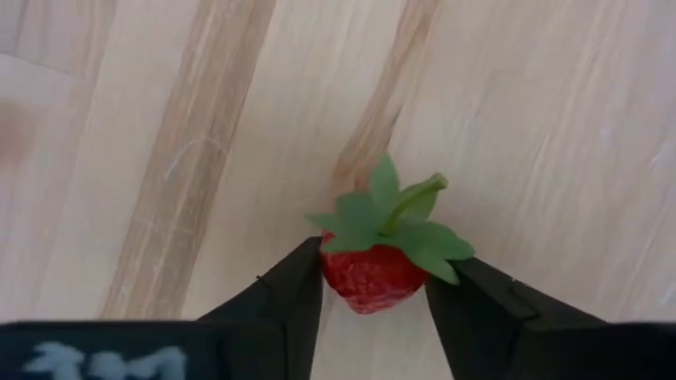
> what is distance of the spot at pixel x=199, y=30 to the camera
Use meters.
0.106 metres.
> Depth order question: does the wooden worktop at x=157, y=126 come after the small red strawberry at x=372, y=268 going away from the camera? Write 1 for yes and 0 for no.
1
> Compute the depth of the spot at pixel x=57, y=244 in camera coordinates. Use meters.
0.113 metres.
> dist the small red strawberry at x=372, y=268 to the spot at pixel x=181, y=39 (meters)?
0.091 metres.
